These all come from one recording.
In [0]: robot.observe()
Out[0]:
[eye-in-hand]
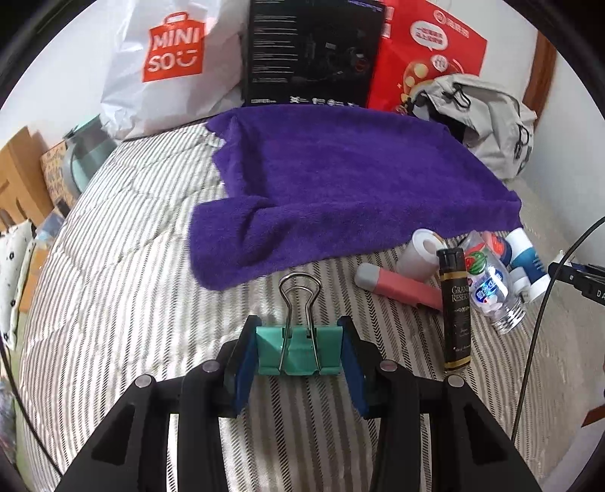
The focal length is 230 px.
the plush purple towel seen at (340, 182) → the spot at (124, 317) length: 21 cm
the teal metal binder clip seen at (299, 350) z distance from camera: 10 cm
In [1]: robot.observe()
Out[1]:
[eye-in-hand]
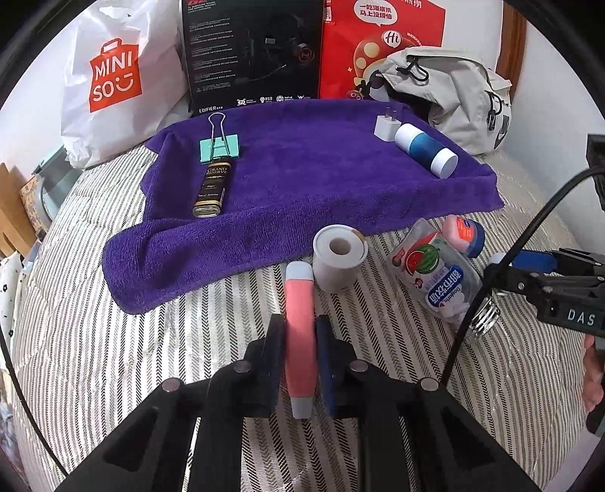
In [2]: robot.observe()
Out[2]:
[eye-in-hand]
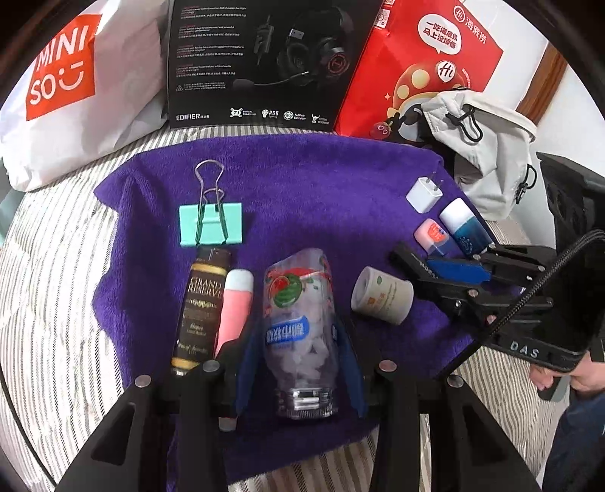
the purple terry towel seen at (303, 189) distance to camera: 19 cm
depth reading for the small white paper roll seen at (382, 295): 13 cm
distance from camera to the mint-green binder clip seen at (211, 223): 14 cm
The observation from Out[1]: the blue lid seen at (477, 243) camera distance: 15 cm
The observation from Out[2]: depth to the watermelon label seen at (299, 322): 10 cm
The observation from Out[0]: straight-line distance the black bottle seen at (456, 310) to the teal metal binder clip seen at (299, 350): 10 cm
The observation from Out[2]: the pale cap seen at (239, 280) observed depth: 13 cm
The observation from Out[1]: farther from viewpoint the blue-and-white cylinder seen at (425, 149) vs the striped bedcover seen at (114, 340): The blue-and-white cylinder
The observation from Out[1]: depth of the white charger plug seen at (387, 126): 24 cm
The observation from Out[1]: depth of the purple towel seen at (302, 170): 20 cm
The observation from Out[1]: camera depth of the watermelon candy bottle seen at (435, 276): 12 cm
